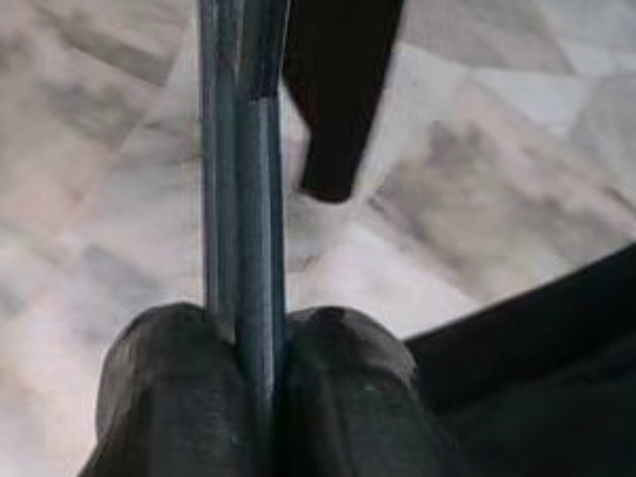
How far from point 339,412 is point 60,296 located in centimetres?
91.1

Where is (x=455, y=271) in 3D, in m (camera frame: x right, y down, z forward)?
(0.158, 0.040, 1.047)

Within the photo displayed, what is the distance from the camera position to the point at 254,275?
0.283ft

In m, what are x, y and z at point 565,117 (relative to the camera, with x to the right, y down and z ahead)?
(0.343, -0.169, 1.289)

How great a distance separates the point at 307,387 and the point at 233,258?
0.018 m

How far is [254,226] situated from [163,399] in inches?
0.97

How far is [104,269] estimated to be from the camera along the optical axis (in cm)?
96.7

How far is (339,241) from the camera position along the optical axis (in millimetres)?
1050

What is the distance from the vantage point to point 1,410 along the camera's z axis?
0.828 metres

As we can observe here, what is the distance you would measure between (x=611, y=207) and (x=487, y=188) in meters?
0.158

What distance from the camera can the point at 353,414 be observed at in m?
0.069

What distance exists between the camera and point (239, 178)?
0.090 metres

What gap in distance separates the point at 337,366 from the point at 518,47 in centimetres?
138.4

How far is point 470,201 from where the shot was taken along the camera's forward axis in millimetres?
1136

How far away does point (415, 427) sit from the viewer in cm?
6.8

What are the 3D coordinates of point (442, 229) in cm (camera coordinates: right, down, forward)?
(15.0, -1.0, 109.2)

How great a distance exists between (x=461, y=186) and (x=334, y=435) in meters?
1.103

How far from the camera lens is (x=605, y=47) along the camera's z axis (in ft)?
4.672
